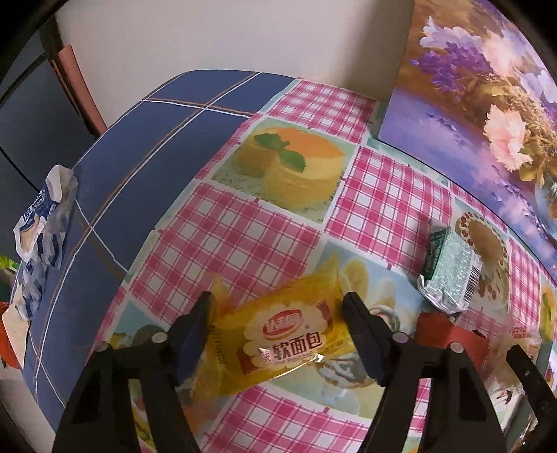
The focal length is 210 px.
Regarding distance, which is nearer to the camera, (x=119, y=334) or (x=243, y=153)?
(x=119, y=334)

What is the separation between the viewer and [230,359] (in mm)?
91

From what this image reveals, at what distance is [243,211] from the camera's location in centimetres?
17.5

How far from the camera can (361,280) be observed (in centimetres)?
14.8

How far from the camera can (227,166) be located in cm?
19.8

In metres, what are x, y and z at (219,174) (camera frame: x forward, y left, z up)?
(0.195, 0.057, 0.063)

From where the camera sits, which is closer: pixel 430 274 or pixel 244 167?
pixel 430 274

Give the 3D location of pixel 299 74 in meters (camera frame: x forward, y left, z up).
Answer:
(0.281, -0.037, 0.277)

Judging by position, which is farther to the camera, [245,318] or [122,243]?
[122,243]

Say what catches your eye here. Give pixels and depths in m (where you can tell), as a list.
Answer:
- pink checked tablecloth (226, 237): 0.166 m
- crumpled blue-white wrapper (42, 223)
- yellow soft-bread packet (282, 342): 0.093 m
- green foil packet (449, 275): 0.120 m
- red packet (442, 331): 0.108 m

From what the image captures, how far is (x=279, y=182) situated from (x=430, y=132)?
180mm

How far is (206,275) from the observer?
0.504 feet

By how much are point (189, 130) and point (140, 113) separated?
0.164 m

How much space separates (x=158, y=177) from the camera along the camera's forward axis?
199mm

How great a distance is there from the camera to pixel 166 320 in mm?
140

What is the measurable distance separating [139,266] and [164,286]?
3.4cm

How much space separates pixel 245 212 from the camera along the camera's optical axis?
0.175 m

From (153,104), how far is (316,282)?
402 millimetres
